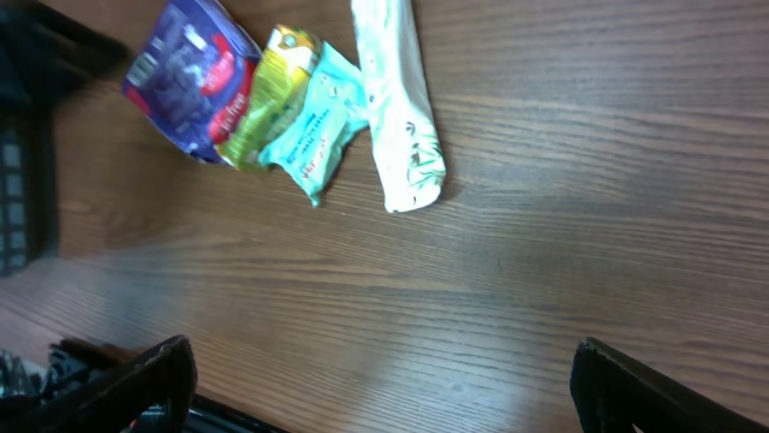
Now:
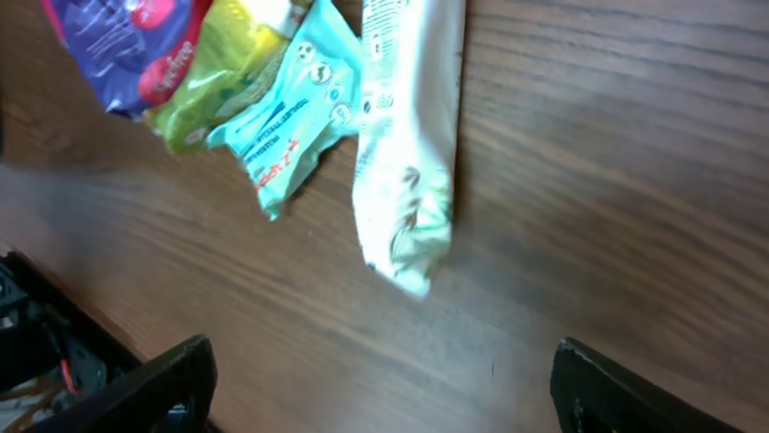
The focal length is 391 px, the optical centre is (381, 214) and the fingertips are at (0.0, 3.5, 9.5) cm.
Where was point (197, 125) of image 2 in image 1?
[253, 146]
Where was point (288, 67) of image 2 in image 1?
[312, 93]
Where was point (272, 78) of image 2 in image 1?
[301, 105]
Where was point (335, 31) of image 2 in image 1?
[340, 65]
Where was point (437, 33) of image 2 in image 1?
[406, 45]
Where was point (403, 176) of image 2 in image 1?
[405, 127]
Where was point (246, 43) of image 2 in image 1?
[286, 80]
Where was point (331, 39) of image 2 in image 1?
[338, 70]
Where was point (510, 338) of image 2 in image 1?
[504, 237]
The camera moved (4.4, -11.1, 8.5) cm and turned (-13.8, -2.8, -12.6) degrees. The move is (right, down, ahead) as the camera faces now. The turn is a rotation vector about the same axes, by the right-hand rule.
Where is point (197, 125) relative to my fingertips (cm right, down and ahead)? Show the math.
Same point in image 1: (253, 146)
Lens distortion: small
Without the rotation = (253, 146) rotated by (13.8, 2.8, 12.6) degrees = (294, 18)
Parallax in y = 18 - 125 = -107 px
Pixels from centre = 18 - 214 = -196 px
Depth = (focal length × move down - pixels from centre × move ahead) / parallax = (391 × (-11.1) - (-196) × 8.5) / (-107) = (-4340.1 - (-1666)) / (-107) = -2674.1 / (-107) = 25.0 cm
Right of the camera = (x - centre x) × depth / focal length = (197 - 381) × 25.0 / 391 = -11.8 cm
Down from the camera = (y - centre y) × depth / focal length = (125 - 214) × 25.0 / 391 = -5.7 cm
From the fingertips = (right, down, depth) - fingertips = (-11.8, -5.7, 25.0) - (0.0, 3.5, 9.5) = (-11.8, -9.2, 15.5) cm
Would closing now pinch that exact spot? no
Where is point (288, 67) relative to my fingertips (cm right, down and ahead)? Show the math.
Same point in image 1: (312, 93)
Lens distortion: small
Without the rotation = (312, 93) rotated by (13.8, 2.8, 12.6) degrees = (367, -31)
Parallax in y = -31 - 67 = -98 px
Pixels from centre = -31 - 214 = -245 px
Depth = (focal length × move down - pixels from centre × move ahead) / parallax = (391 × (-11.1) - (-245) × 8.5) / (-98) = (-4340.1 - (-2082.5)) / (-98) = -2257.6 / (-98) = 23.0 cm
Right of the camera = (x - centre x) × depth / focal length = (288 - 381) × 23.0 / 391 = -5.5 cm
Down from the camera = (y - centre y) × depth / focal length = (67 - 214) × 23.0 / 391 = -8.6 cm
From the fingertips = (right, down, depth) - fingertips = (-5.5, -8.6, 23.0) - (0.0, 3.5, 9.5) = (-5.5, -12.1, 13.5) cm
Would closing now pinch that exact spot? no
